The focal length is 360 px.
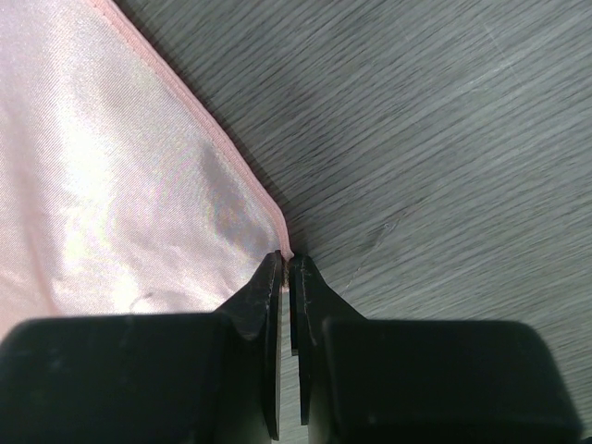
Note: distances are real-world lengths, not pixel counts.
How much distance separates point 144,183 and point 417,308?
12.4 cm

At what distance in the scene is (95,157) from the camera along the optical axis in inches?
5.58

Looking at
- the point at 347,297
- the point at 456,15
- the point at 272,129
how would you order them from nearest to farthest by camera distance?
the point at 456,15 → the point at 272,129 → the point at 347,297

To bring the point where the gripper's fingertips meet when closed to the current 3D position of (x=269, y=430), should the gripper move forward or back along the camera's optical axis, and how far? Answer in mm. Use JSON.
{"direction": "back", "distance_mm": 56}

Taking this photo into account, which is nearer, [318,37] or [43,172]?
[318,37]

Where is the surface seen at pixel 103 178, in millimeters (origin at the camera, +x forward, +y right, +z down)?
(145, -78, -17)

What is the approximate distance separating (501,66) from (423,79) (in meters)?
0.024

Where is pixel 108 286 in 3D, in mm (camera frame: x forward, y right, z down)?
(170, -89, 31)

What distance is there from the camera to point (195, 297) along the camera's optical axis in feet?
0.546

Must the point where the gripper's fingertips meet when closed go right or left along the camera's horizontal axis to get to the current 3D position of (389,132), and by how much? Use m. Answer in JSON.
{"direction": "right", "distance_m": 0.035}

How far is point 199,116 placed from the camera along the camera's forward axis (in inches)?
5.03

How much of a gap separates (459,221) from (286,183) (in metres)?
0.066

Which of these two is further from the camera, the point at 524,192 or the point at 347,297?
the point at 347,297

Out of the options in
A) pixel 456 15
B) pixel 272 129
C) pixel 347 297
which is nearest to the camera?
pixel 456 15

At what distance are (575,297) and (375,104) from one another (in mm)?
110

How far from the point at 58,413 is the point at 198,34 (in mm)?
120

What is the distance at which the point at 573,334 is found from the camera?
0.148 m

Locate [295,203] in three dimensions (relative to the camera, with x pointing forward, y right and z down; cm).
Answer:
(14.0, -0.1, -0.7)

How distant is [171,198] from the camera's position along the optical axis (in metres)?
0.144

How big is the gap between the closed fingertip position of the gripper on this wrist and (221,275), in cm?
3.2

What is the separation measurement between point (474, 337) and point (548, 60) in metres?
0.114

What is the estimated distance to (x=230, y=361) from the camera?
4.5 centimetres

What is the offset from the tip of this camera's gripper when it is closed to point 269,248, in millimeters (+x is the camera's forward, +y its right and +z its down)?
(0, -9, -7)

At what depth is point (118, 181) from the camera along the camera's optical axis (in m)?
0.145

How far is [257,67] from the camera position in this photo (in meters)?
0.122

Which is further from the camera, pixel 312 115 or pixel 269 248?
pixel 269 248

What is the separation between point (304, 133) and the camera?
0.129 m
